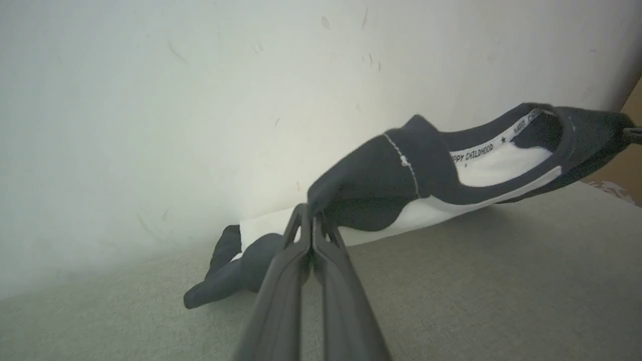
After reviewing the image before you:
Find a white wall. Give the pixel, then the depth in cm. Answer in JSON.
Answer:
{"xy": [200, 100], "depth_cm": 33.3}

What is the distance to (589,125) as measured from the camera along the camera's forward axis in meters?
0.161

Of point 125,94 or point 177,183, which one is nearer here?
point 125,94

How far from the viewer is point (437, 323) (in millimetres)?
221

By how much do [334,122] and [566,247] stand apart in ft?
1.197

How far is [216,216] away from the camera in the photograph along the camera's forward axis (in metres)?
0.430

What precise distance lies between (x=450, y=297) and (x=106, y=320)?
34.7 centimetres

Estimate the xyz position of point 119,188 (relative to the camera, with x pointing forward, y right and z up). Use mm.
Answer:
(350, -287, -20)

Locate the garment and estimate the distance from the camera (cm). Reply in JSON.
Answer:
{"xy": [381, 170], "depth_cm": 10.8}

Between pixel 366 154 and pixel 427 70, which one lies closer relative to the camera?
pixel 366 154

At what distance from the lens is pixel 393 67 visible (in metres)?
0.412

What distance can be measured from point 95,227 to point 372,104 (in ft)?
1.583

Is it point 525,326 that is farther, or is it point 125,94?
point 125,94

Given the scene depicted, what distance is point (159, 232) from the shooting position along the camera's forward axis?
1.329 ft

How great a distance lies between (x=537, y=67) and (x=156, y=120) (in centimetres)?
76.3

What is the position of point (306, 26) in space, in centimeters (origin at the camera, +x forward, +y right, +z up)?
(33.4, -1.6, 20.3)

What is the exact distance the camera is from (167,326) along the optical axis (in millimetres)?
229

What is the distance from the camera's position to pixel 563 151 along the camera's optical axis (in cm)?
15.5

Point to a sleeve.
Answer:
[220, 280]

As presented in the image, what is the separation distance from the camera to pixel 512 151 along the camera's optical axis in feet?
0.546
